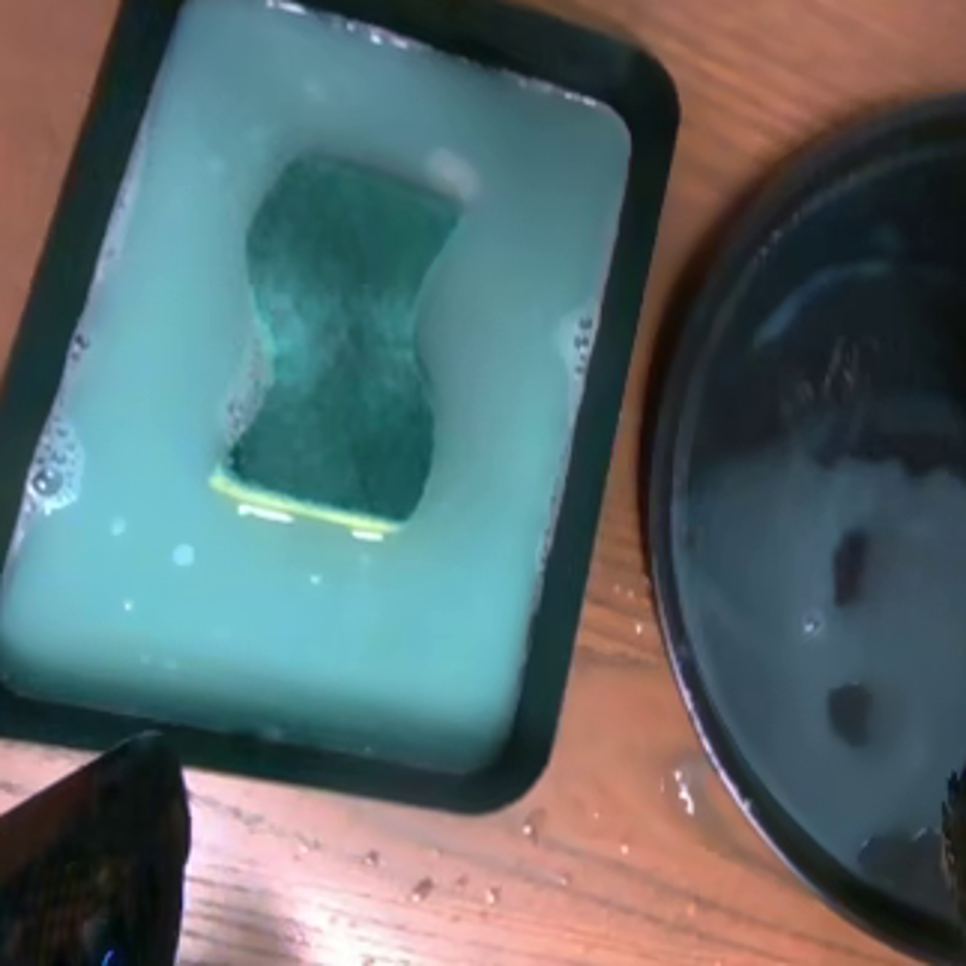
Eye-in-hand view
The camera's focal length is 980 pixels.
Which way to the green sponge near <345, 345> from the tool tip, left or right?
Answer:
left
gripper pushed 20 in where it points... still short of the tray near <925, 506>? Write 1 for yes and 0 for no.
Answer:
0
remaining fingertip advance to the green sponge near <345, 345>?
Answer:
9.0 in
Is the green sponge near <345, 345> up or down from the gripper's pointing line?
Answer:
down
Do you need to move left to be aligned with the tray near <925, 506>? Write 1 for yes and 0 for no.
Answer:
0
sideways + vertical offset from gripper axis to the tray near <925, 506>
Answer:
right: 5.7 in / down: 4.8 in
